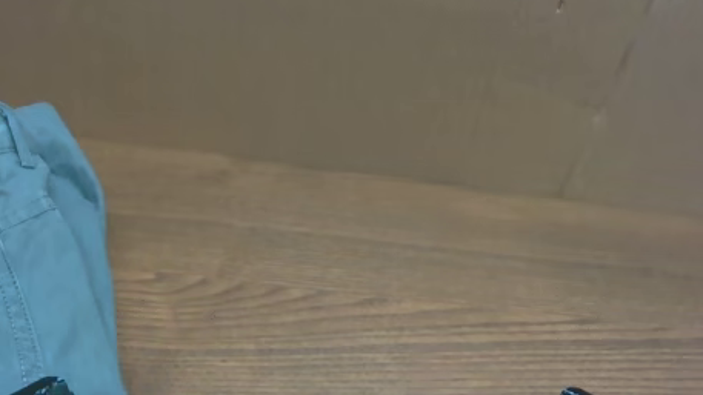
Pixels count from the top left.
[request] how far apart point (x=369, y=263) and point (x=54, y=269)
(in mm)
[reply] 263
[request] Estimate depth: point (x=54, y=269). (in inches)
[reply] 10.2
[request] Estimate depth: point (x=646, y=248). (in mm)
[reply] 588
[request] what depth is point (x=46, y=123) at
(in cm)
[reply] 36.8
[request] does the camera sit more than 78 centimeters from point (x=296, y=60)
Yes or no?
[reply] No.
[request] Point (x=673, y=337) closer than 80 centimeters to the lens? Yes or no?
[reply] Yes.
